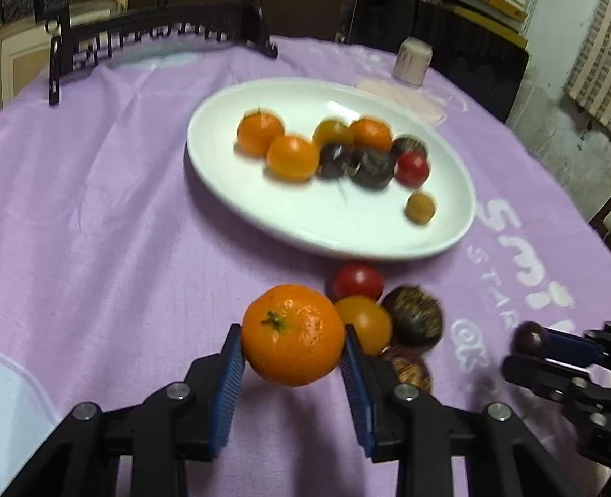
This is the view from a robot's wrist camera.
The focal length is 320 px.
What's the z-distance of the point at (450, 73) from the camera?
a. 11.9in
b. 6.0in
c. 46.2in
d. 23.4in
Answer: c
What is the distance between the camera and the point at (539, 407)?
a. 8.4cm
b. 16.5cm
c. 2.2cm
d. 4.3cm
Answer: b
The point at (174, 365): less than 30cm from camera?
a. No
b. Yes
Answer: b
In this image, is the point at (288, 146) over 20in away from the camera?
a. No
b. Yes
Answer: a
